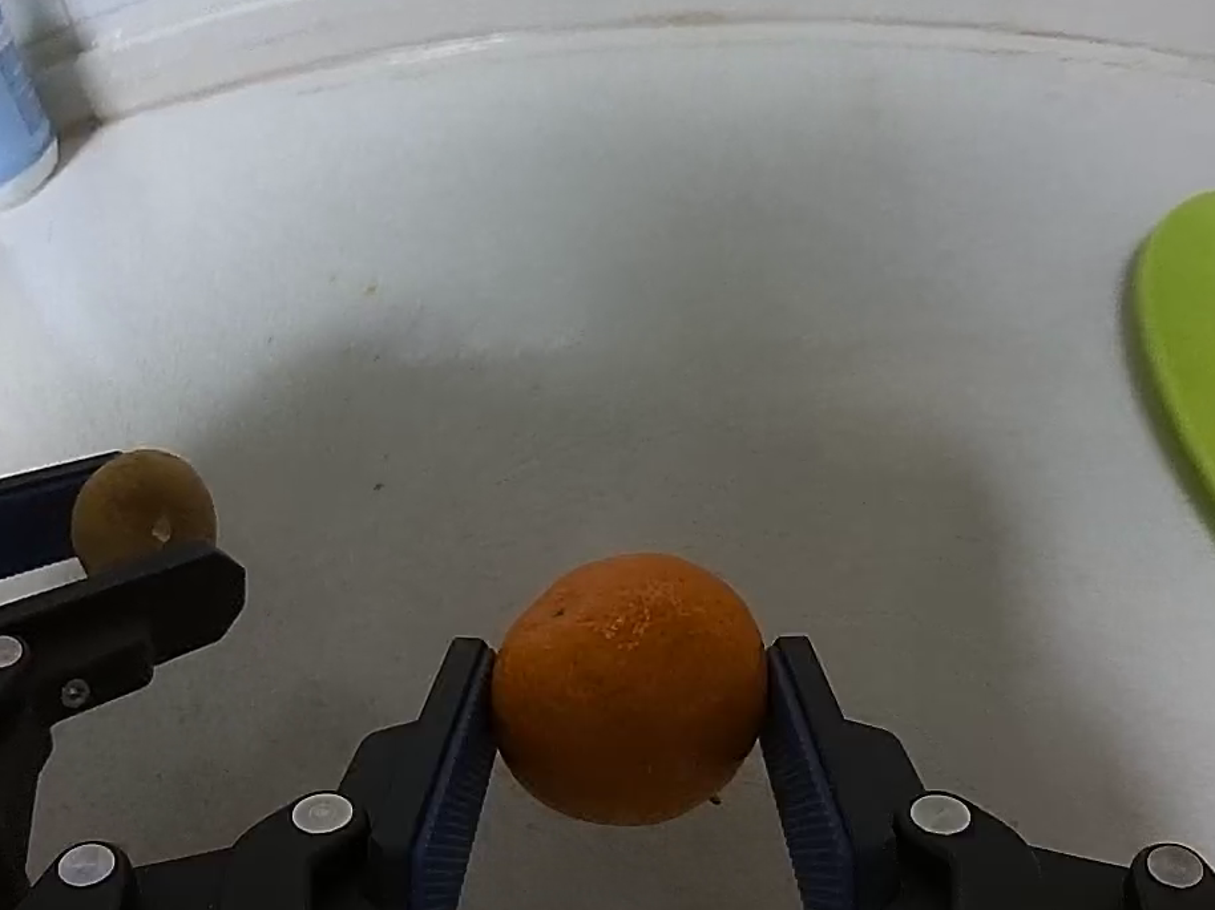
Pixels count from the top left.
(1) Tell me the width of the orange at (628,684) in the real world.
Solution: It's about 3.6cm across.
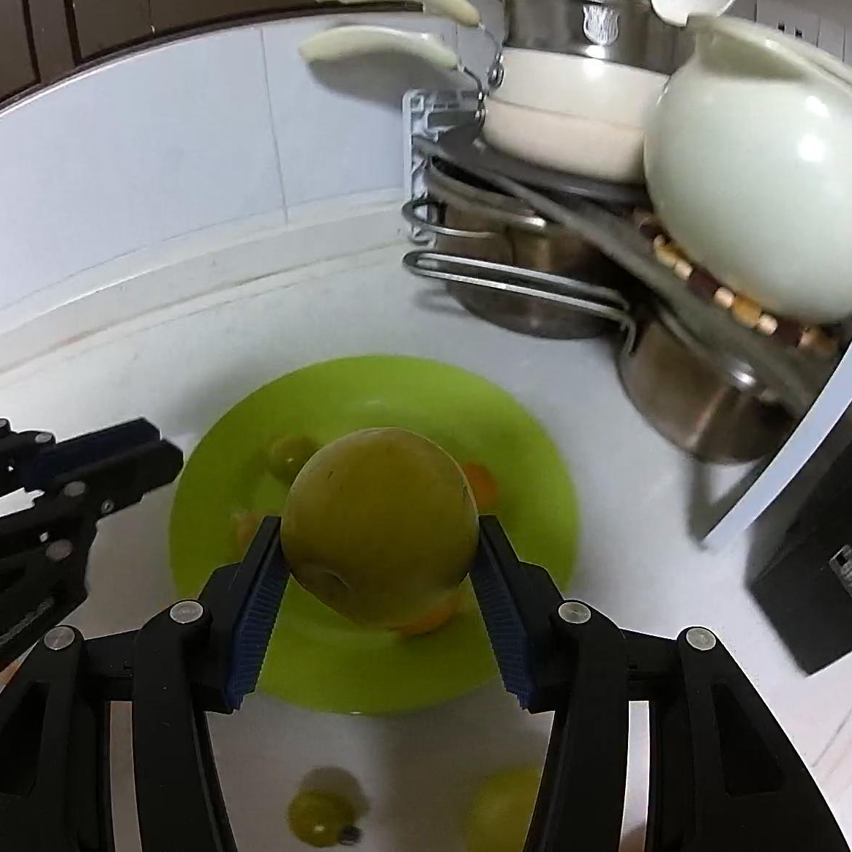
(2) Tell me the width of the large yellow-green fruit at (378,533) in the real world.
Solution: It's about 4.7cm across.
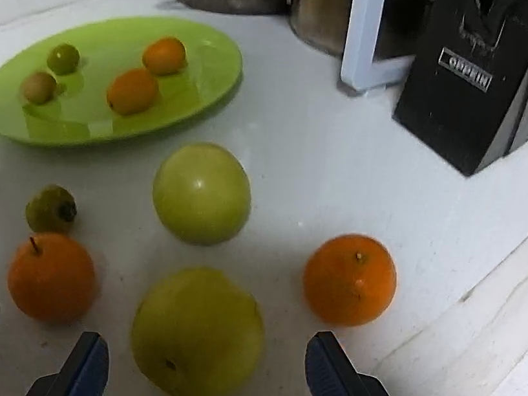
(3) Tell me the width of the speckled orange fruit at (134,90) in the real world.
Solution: It's about 3.6cm across.
